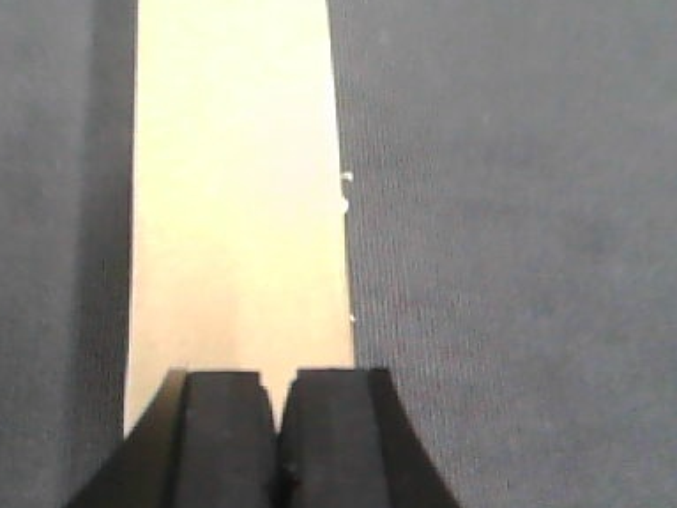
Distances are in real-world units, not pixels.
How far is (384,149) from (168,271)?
0.208 m

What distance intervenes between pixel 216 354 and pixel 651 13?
13.13 inches

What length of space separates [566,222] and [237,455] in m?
0.325

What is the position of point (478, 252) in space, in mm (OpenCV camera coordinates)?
(61, -1, 392)

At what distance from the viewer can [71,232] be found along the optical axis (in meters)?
0.374

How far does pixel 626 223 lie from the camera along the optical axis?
0.404 m

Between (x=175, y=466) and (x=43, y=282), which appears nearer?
(x=175, y=466)

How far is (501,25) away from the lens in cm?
43.5

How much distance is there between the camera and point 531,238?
0.397 meters

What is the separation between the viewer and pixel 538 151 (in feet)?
1.354

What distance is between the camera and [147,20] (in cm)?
23.8

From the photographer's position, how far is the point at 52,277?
36.6 centimetres

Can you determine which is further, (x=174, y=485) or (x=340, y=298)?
(x=340, y=298)

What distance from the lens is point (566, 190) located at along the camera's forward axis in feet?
1.335

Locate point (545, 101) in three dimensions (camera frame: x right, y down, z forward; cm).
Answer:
(9.8, -7.3, 42.2)

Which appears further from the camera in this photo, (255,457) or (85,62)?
(85,62)

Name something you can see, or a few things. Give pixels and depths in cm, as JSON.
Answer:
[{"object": "package", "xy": [234, 110], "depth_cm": 22.9}]

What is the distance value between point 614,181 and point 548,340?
84mm
